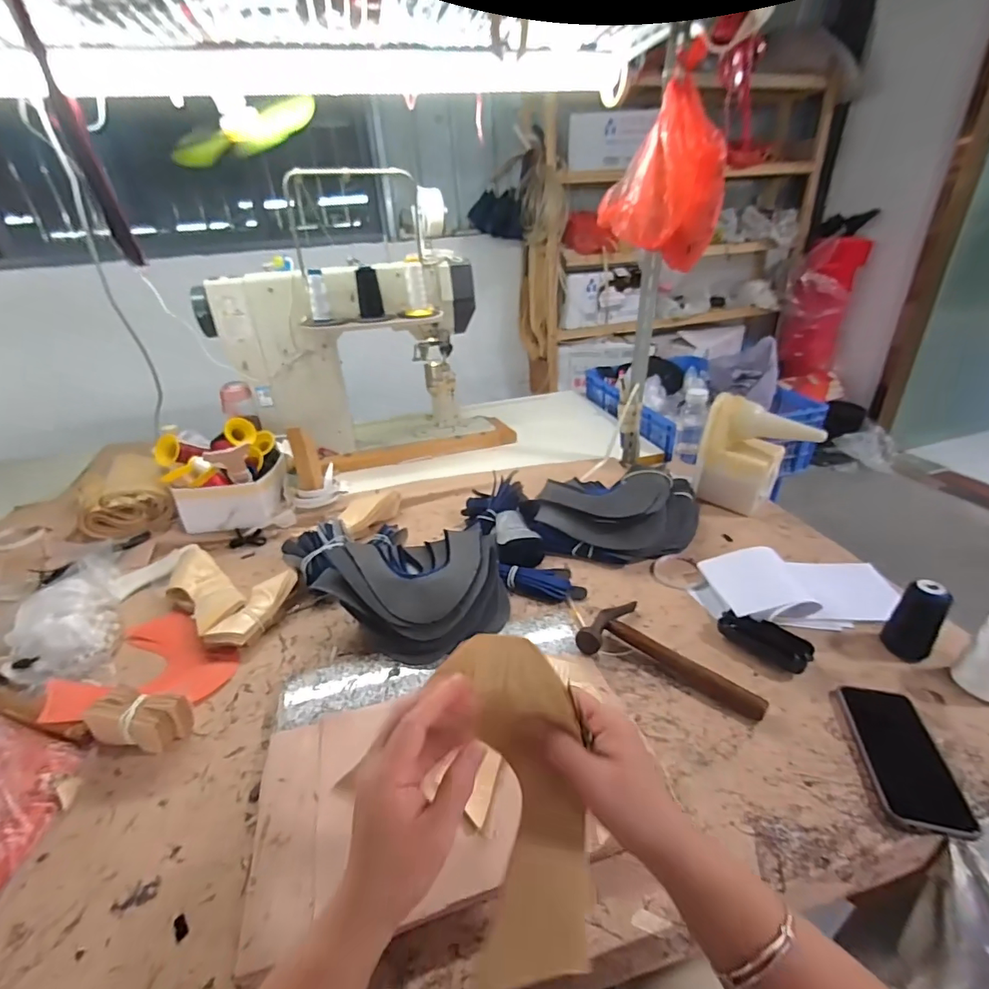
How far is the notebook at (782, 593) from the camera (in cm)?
71.9
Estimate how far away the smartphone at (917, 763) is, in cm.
51.2
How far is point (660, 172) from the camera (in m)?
0.732
